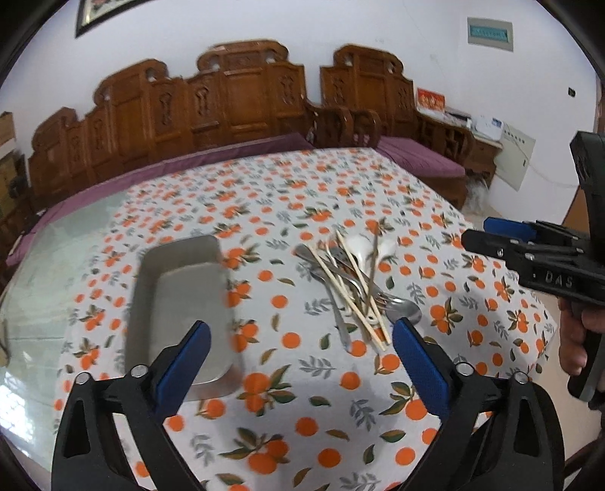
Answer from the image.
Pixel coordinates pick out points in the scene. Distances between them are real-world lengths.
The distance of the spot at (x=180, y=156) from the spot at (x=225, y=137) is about 27.8 cm.
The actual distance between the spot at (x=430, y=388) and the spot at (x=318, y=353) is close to 18.4 cm.
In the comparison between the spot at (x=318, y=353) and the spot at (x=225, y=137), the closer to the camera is the spot at (x=318, y=353).
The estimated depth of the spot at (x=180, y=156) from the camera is 107.6 cm.
